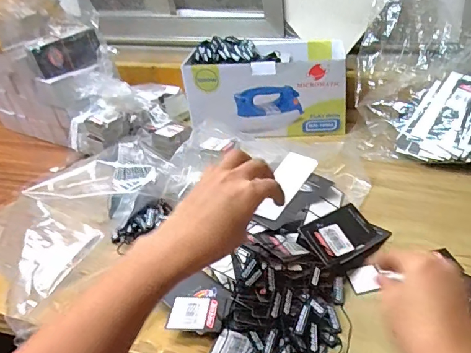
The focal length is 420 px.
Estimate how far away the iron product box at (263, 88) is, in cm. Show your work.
Opposite edges: (184, 87), (345, 87)
Physical span ~ 29.2 cm
Apparent span = 345 - 184 = 161 px
Distance = focal length * physical span / apparent span = 420 * 29.2 / 161 = 76.2 cm
